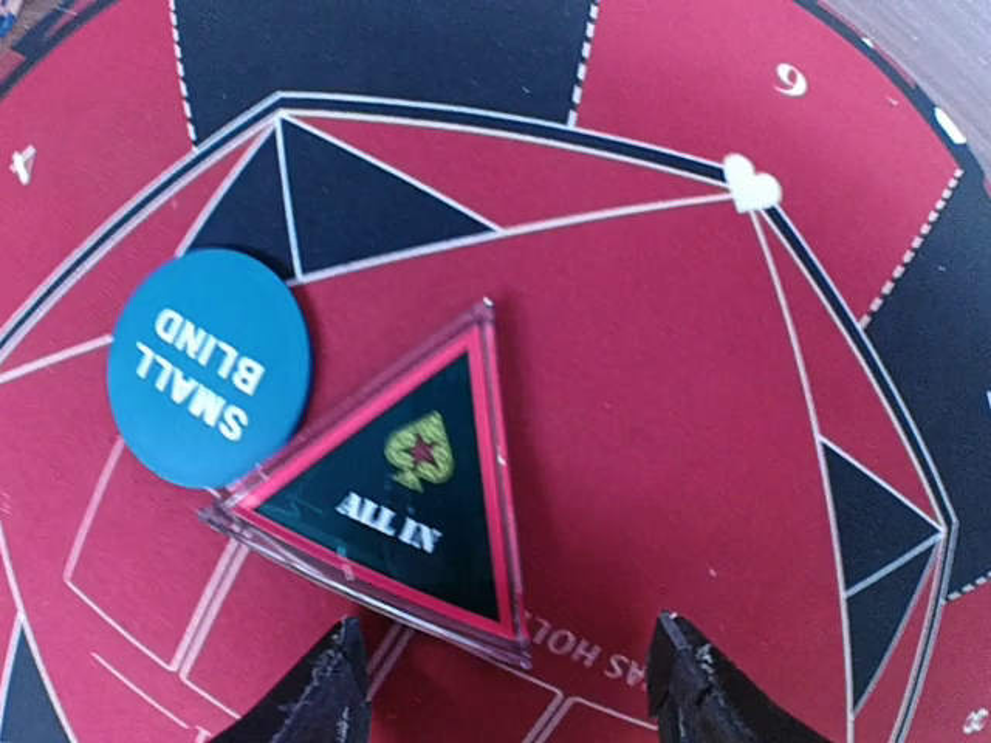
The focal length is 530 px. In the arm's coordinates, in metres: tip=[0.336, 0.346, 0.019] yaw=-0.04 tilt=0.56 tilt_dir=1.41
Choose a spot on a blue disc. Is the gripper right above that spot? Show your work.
Blue disc: pixel (211, 359)
Spot straight below the gripper: (511, 644)
Gap right in the picture ≈ -0.059 m
Gap up in the picture ≈ 0.057 m
Picture right, in the arm's axes = (cos(yaw), sin(yaw)) = (cos(-0.04), sin(-0.04)) = (0.999, -0.040)
Picture up, in the arm's axes = (-sin(yaw), cos(yaw)) = (0.040, 0.999)
Move = gap right × picture right + gap up × picture up = -0.059 × (0.999, -0.040) + 0.057 × (0.040, 0.999) = (-0.057, 0.059) m
Goal = tip + move = (0.336, 0.346) + (-0.057, 0.059) = (0.279, 0.405) m
Length of the move = √((-0.057)² + 0.059²) = 0.082 m
Lined up (within 0.02 m)? 0.082 ≥ 0.02, so no
